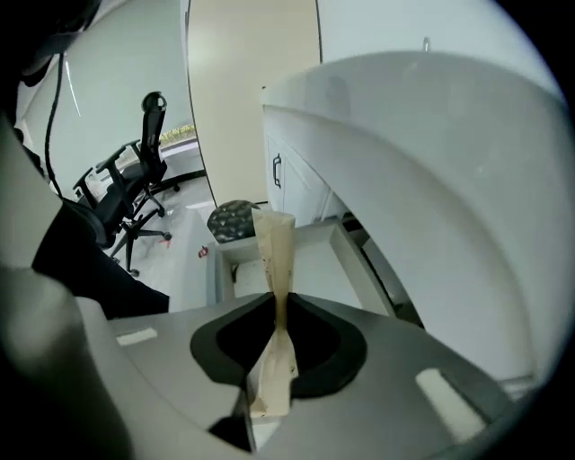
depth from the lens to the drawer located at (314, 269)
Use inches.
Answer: 10.1 in.
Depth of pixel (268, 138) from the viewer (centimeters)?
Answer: Looks like 58.1 cm.
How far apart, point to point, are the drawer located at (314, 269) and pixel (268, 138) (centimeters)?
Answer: Approximately 62.2 cm.
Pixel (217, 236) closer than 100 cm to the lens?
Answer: yes
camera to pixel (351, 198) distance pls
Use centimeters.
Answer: Maybe 16.0 cm.
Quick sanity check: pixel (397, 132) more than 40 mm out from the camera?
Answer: yes
